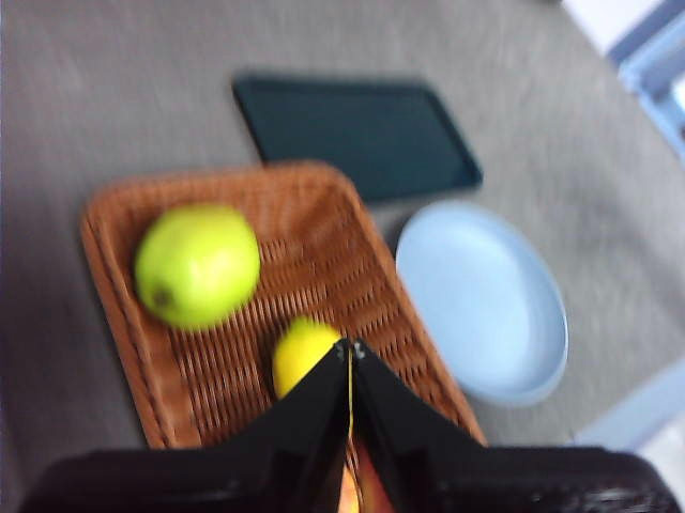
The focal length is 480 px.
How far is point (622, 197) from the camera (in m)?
0.730
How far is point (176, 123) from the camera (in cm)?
42.6
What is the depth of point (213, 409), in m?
0.318
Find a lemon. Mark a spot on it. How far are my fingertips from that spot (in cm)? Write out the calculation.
Where the fingertips would meet: at (350, 355), depth ~ 13.3 cm
Lemon: at (300, 354), depth ~ 30.9 cm
Ahead = object depth - fingertip depth = 30.9 - 13.3 = 17.6 cm
Right of the fingertips ~ -3.2 cm
Down from the fingertips ~ 3.5 cm
Distance = sqrt(ahead**2 + right**2 + down**2) = sqrt(17.6**2 + (-3.2)**2 + 3.5**2) = 18.2 cm
